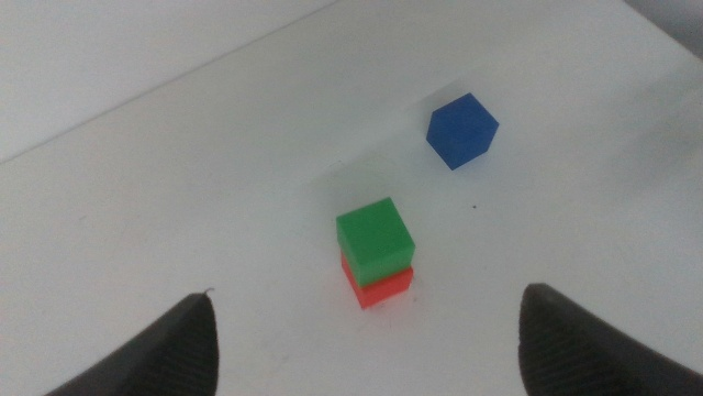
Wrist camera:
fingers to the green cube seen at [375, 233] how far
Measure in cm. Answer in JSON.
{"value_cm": 27}
